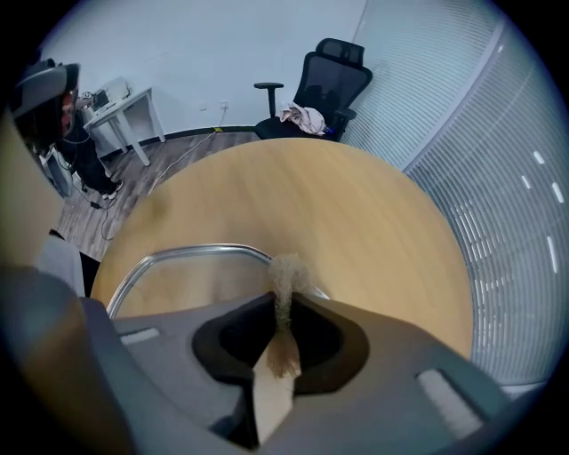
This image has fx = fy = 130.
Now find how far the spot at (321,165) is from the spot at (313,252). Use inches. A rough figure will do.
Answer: 7
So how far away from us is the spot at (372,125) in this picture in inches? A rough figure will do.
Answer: 28
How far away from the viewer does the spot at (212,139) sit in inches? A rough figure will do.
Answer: 54
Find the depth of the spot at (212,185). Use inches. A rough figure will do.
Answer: 7
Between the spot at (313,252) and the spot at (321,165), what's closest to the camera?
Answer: spot at (313,252)
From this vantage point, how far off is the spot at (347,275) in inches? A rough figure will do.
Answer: 6
